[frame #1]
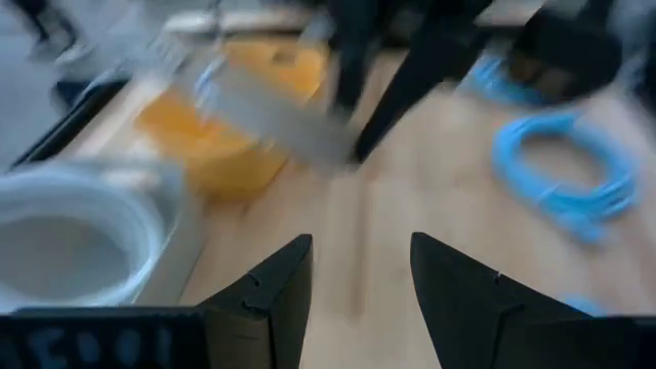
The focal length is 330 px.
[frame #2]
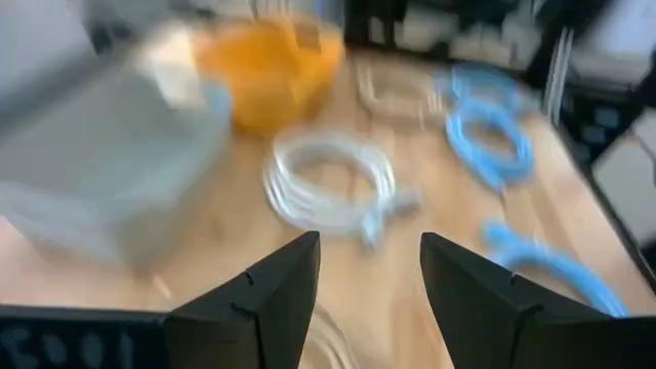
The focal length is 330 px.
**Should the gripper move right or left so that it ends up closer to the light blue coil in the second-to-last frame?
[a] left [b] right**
b

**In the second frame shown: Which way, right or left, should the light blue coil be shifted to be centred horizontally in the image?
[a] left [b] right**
a

